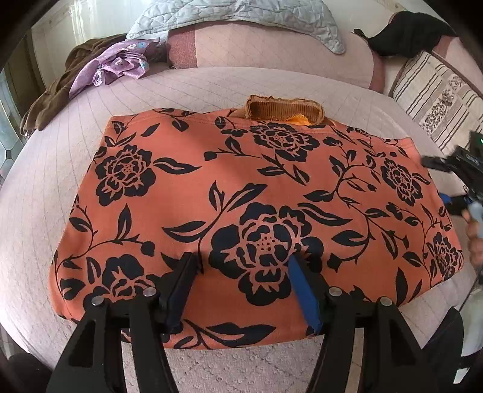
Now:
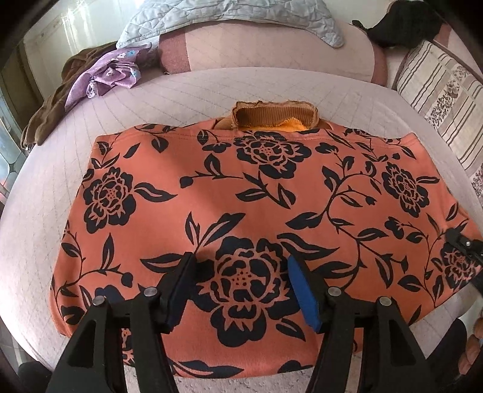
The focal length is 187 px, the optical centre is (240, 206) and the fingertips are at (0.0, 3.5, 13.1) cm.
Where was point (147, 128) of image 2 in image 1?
[166, 111]
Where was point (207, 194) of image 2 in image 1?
[231, 167]
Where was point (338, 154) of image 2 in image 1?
[342, 147]
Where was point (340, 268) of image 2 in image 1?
[355, 237]
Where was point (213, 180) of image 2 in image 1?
[235, 156]
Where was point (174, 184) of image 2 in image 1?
[197, 158]
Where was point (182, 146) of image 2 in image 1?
[202, 129]
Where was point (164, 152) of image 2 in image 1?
[185, 132]
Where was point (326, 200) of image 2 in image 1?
[335, 182]
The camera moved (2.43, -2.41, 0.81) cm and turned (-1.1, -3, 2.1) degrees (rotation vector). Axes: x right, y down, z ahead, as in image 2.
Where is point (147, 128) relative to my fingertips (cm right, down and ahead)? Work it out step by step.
In image 1: (166, 111)
Lens distortion: too large to triangulate
Depth by eye ≈ 18.5 cm
Right of the camera ≈ -10.9 cm
Down from the camera ≈ -9.2 cm
From the fingertips = (right, down, depth) - fingertips = (-10.9, -9.2, 18.5) - (0.0, 3.5, 13.1) = (-10.9, -12.7, 5.4) cm
Between the fingers? no
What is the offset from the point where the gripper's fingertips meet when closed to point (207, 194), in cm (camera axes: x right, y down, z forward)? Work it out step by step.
In image 1: (231, 167)
Lens distortion: small
Without the rotation = (231, 167) rotated by (1.1, 3, -2.1) degrees = (239, 163)
Parallax in x = 239 - 207 = 32 px
Pixels from centre = 239 - 240 = -1 px
Depth = (focal length × move right - pixels from centre × move ahead) / parallax = (187 × 2.43 - (-1) × 0.81) / 32 = (454.41 - (-0.81)) / 32 = 455.22 / 32 = 14.2 cm
Right of the camera = (x - centre x) × depth / focal length = (207 - 240) × 14.2 / 187 = -2.5 cm
Down from the camera = (y - centre y) × depth / focal length = (194 - 206) × 14.2 / 187 = -0.9 cm
From the fingertips = (right, down, depth) - fingertips = (-2.5, -0.9, 14.2) - (0.0, 3.5, 13.1) = (-2.5, -4.4, 1.1) cm
Between the fingers? no
